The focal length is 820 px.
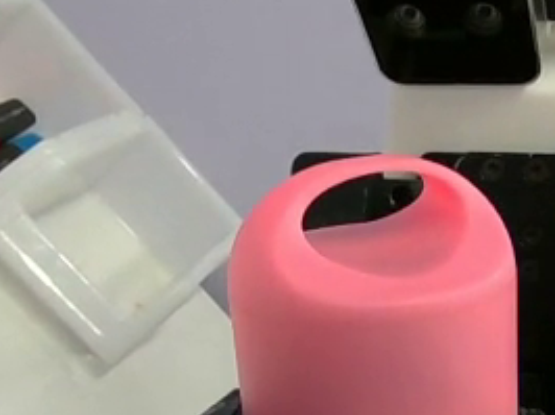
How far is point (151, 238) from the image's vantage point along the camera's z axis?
0.703 meters

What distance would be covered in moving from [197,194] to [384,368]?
58.6cm

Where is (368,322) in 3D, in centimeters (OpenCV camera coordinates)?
(1.1, 1.4, 10.2)

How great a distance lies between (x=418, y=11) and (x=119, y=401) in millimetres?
423

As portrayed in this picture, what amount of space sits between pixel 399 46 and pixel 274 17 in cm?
52.0

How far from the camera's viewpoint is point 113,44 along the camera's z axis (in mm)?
762

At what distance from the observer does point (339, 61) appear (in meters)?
0.710

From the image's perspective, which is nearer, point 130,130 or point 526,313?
point 526,313

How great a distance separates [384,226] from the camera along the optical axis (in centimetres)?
11.8

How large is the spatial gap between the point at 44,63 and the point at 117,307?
200 millimetres

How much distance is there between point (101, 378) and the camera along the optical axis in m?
0.564

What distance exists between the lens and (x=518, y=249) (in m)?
0.191

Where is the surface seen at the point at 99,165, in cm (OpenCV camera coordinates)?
(-12.9, -2.8, 64.6)

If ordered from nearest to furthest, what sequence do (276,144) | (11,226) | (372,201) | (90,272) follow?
(372,201)
(11,226)
(90,272)
(276,144)

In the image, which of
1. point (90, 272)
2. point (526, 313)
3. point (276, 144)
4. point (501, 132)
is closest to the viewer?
point (526, 313)

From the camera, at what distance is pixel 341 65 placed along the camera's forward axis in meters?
0.710

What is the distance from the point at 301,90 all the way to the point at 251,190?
10.0 cm

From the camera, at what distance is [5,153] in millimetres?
650

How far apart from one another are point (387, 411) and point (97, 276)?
1.818 ft

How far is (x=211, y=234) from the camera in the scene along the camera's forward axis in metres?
0.686

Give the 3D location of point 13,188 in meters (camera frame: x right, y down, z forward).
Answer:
(-0.161, -0.009, 0.549)

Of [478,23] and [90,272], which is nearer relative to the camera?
[478,23]

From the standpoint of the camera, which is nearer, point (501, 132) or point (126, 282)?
point (501, 132)
